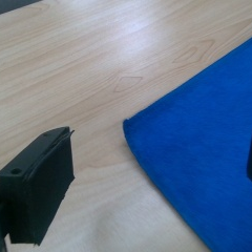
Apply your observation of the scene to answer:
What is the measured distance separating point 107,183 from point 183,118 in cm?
8.1

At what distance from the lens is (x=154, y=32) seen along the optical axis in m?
0.256

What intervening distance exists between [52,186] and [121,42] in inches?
7.98

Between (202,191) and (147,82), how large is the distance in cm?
11.0

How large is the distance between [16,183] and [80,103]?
0.471 feet

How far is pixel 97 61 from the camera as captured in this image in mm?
232

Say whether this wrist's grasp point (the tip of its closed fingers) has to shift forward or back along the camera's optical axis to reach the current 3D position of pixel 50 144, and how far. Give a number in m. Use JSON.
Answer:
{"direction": "back", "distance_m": 0.030}

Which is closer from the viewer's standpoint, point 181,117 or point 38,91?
point 181,117

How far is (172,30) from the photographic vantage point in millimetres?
258

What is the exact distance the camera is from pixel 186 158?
0.551ft

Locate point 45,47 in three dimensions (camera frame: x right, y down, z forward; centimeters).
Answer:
(-8.5, -8.3, 24.6)

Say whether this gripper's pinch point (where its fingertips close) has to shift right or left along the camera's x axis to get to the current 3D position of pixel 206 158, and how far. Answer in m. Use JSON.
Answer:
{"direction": "right", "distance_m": 0.046}

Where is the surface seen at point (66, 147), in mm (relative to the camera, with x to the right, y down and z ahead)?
(-24, 9, 93)

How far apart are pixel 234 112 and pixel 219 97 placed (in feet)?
0.062

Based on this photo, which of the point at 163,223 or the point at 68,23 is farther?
the point at 68,23

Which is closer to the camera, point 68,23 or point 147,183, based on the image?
point 147,183

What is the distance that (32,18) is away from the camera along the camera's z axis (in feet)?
0.908

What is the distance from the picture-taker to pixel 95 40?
0.251 m

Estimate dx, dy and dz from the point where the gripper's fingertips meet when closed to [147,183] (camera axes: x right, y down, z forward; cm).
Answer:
(0.1, 3.3, 4.9)

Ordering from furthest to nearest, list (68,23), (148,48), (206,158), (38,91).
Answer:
(68,23)
(148,48)
(38,91)
(206,158)

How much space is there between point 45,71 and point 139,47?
9.9cm

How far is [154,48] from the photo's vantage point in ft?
0.790

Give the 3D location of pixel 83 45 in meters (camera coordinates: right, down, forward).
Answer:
(-0.045, -0.086, 0.246)

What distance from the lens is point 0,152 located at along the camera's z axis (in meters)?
0.179

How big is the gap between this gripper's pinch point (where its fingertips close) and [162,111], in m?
0.084

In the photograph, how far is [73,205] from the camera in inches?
6.10

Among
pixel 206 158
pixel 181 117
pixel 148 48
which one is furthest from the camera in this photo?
pixel 148 48
